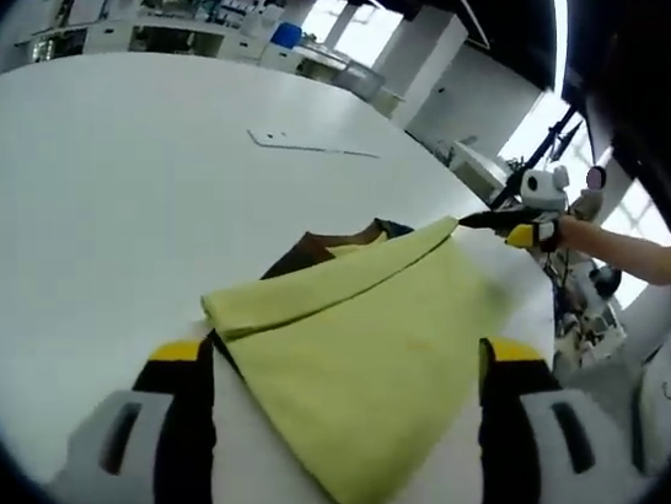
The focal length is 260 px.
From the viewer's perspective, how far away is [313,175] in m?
0.359

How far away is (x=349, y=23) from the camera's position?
4468 millimetres

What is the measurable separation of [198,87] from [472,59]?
5.740 meters

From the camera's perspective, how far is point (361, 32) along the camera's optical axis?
4.382 meters

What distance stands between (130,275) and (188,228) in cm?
7.1

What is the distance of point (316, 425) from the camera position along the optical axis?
0.141 metres

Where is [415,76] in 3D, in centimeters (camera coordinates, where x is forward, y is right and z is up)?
(349.6, 135.0, 293.3)

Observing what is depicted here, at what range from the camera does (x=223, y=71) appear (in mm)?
536

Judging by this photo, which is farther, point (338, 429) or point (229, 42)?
point (229, 42)

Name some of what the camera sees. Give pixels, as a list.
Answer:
- white worktop [98, 191]

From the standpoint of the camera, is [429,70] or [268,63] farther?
[429,70]

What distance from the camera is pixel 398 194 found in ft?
1.486

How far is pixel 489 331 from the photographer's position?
0.300 metres

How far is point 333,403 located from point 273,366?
0.161 feet

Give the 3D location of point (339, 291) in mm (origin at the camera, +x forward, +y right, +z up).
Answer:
(225, 4, -35)

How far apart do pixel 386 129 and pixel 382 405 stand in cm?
83.2

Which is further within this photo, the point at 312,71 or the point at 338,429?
the point at 312,71

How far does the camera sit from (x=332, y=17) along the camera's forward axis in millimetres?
4435
